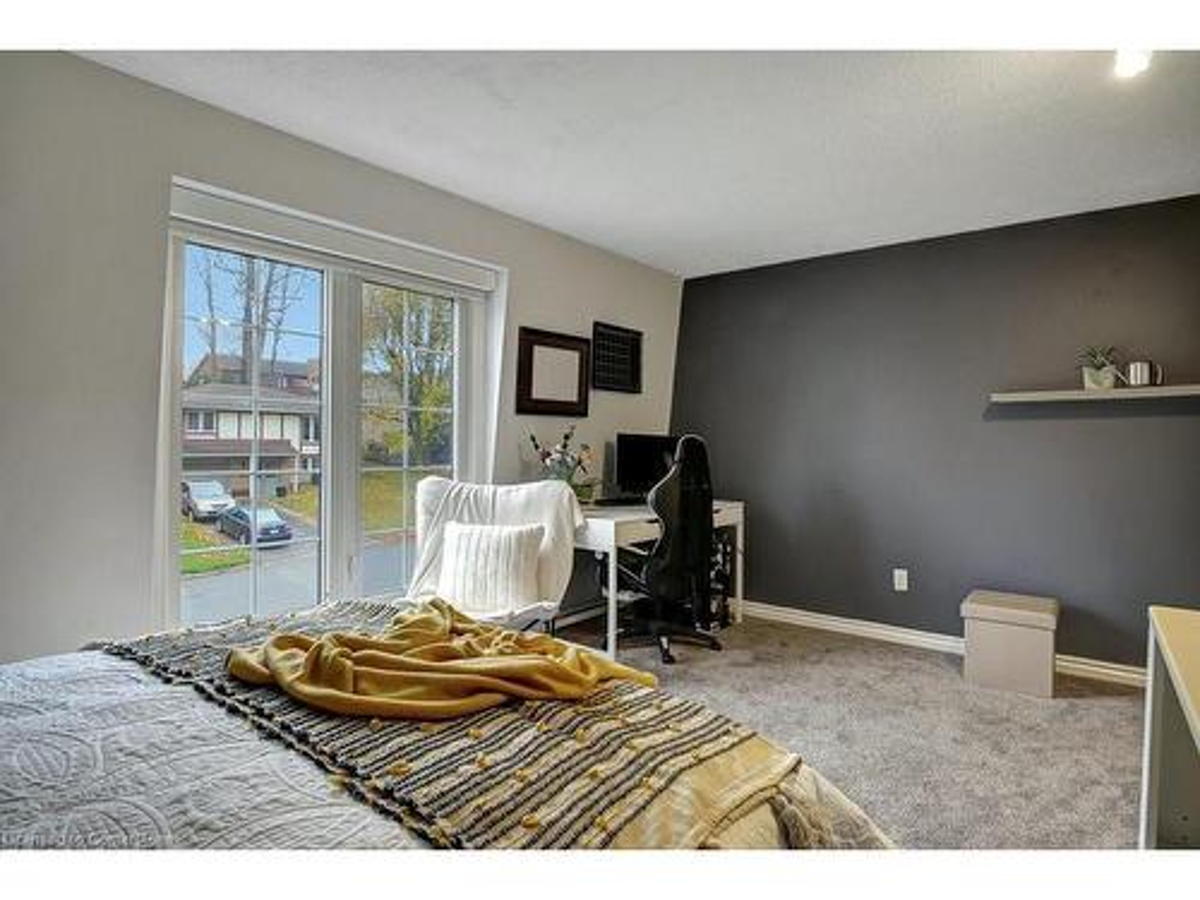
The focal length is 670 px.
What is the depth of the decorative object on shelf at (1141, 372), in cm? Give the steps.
Edge pixels: (1124, 373), (1162, 373)
Real size: about 16.9 cm
Size in pixels = 1162 - 1124 = 38 px
Depth = focal length * real size / size in pixels = 670 * 16.9 / 38 = 298.0 cm
